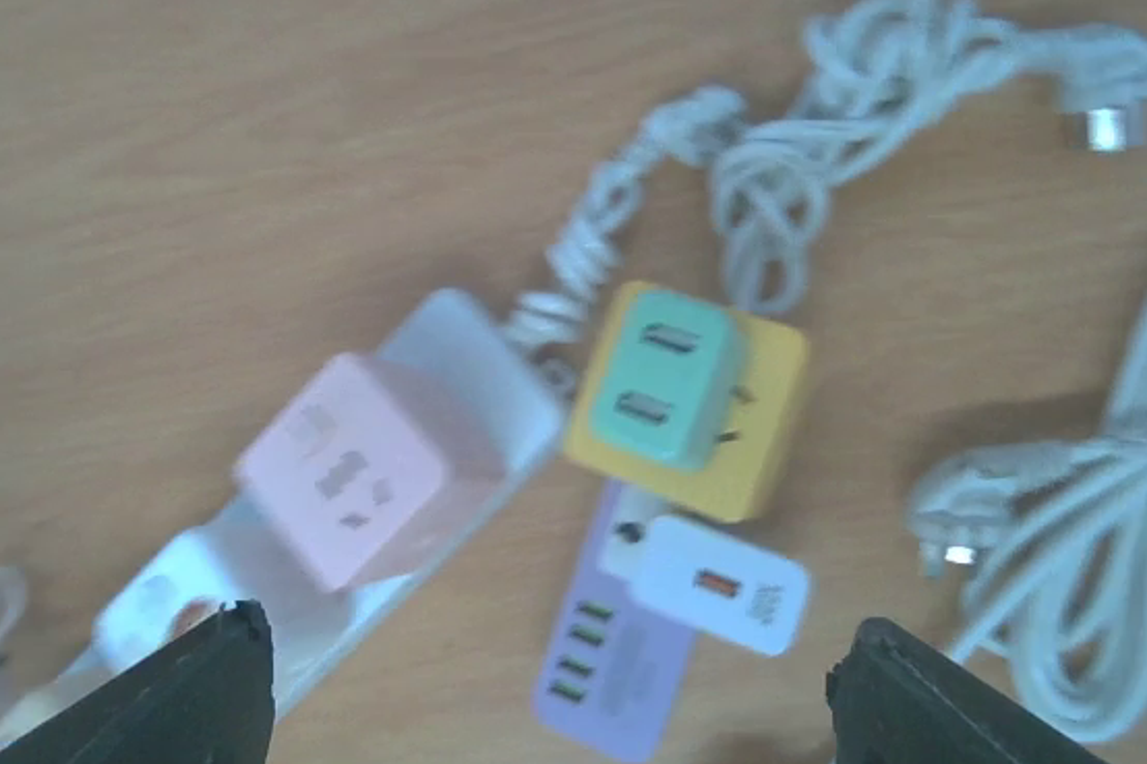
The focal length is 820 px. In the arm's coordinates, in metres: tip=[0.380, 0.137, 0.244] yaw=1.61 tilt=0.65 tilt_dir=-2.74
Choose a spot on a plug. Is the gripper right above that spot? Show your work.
Plug: pixel (373, 468)
Going straight down, the gripper lands at: (691, 558)
Gap right in the picture ≈ -0.100 m
Gap up in the picture ≈ 0.027 m
Picture right, in the arm's axes = (cos(yaw), sin(yaw)) = (cos(1.61), sin(1.61)) = (-0.039, 0.999)
Picture up, in the arm's axes = (-sin(yaw), cos(yaw)) = (-0.999, -0.039)
Move = gap right * picture right + gap up * picture up = -0.100 * (-0.039, 0.999) + 0.027 * (-0.999, -0.039) = (-0.023, -0.101) m
Goal = tip + move = (0.380, 0.137) + (-0.023, -0.101) = (0.357, 0.036) m
Distance to move = sqrt((-0.023)^2 + (-0.101)^2) = 0.104 m
Lined up (within 0.02 m)? 0.104 >= 0.02, so no
